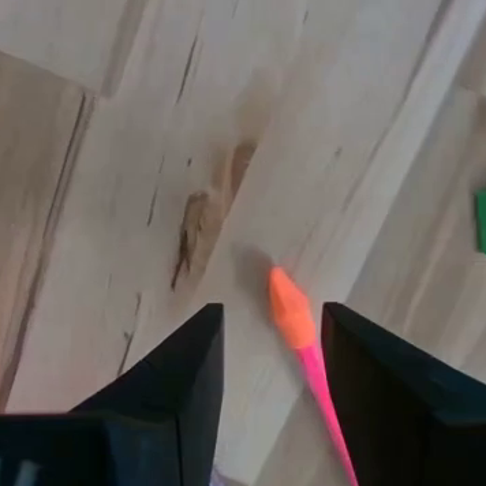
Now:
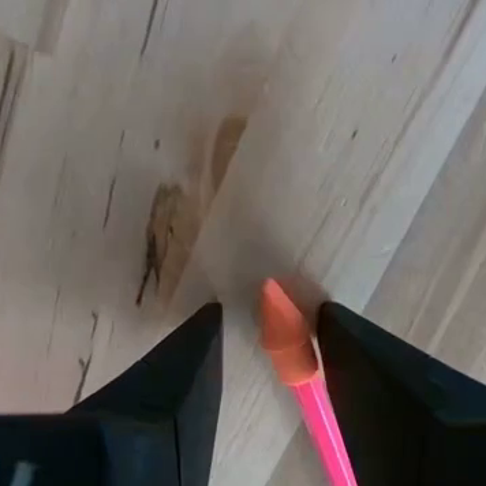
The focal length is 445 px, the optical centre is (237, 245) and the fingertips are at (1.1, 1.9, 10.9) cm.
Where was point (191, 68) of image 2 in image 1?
[216, 104]
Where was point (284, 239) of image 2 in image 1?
[287, 234]
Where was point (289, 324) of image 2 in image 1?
[292, 299]
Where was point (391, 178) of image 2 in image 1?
[368, 185]
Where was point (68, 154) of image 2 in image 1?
[122, 171]
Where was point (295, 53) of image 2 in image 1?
[293, 93]
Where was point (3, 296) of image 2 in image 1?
[67, 281]
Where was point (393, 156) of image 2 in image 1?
[369, 168]
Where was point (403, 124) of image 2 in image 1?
[375, 145]
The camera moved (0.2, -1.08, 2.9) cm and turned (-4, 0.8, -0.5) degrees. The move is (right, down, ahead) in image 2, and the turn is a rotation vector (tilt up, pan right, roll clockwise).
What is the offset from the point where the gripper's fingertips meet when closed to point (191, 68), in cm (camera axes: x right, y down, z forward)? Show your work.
In image 1: (216, 104)
Lens distortion: small
Without the rotation = (216, 104) rotated by (4, -0.8, 0.5) degrees = (211, 69)
Disparity in x = 211 - 191 = 20 px
Pixels from centre = 211 - 237 = -26 px
Depth = (focal length * move right - pixels from centre * move ahead) / disparity = (445 * 0.2 - (-26) * 2.9) / 20 = (89 - (-75.4)) / 20 = 164.4 / 20 = 8.2 cm
Right of the camera = (x - centre x) * depth / focal length = (191 - 237) * 8.2 / 445 = -0.8 cm
Down from the camera = (y - centre y) * depth / focal length = (68 - 245) * 8.2 / 445 = -3.3 cm
From the fingertips = (right, down, depth) - fingertips = (-0.8, -3.3, 8.2) - (1.1, 1.9, 10.9) = (-1.9, -5.2, -2.7) cm
Between the fingers? no
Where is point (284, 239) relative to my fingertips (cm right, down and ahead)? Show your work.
In image 1: (287, 234)
Lens distortion: small
Without the rotation = (287, 234) rotated by (4, -0.8, 0.5) degrees = (281, 203)
Disparity in y = 203 - 239 = -36 px
Pixels from centre = 203 - 245 = -42 px
Depth = (focal length * move down - pixels from centre * move ahead) / disparity = (445 * (-1.08) - (-42) * 2.9) / (-36) = (-480.6 - (-121.8)) / (-36) = -358.8 / (-36) = 10.0 cm
Right of the camera = (x - centre x) * depth / focal length = (284 - 237) * 10.0 / 445 = 1.1 cm
Down from the camera = (y - centre y) * depth / focal length = (239 - 245) * 10.0 / 445 = -0.1 cm
From the fingertips = (right, down, depth) - fingertips = (1.1, -0.1, 10.0) - (1.1, 1.9, 10.9) = (0.0, -2.0, -0.9) cm
Between the fingers? no
